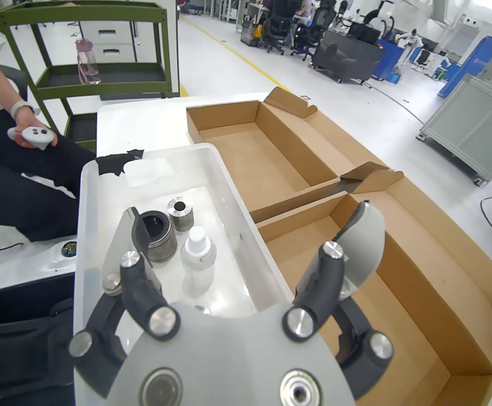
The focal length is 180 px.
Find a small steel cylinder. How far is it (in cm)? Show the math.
Position in the image: (180, 214)
Edge pixels: (178, 197), (183, 232)
Size in pixels = √((183 − 178)² + (232 − 197)²) = 35 px
Real size ≈ 6.0 cm
Depth = focal length × real size / size in pixels = 180 × 6.0 / 35 = 30.9 cm
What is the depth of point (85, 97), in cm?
162.7
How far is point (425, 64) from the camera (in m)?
4.279
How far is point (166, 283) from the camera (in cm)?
26.4
